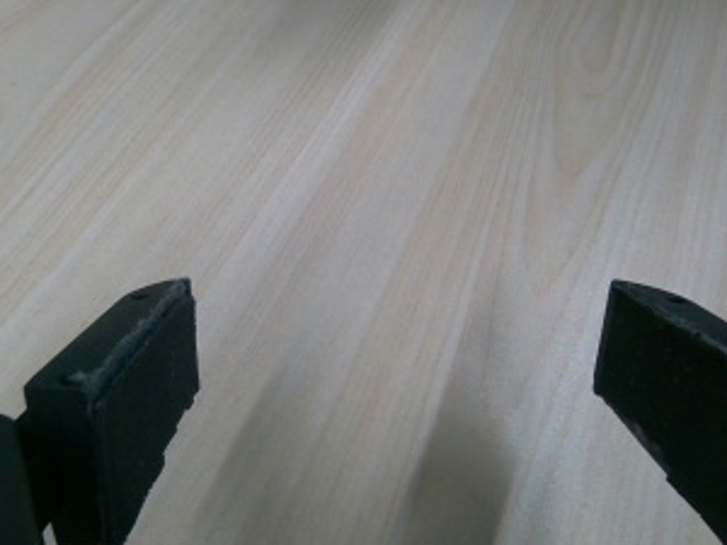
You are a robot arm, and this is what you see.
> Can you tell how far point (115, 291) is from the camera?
13.6 centimeters
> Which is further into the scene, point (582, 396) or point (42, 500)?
point (582, 396)
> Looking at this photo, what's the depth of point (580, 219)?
15.9 centimeters
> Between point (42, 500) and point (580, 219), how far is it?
14.9 centimeters
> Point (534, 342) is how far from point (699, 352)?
6.6 centimeters
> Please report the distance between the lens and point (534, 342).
13.9 centimeters
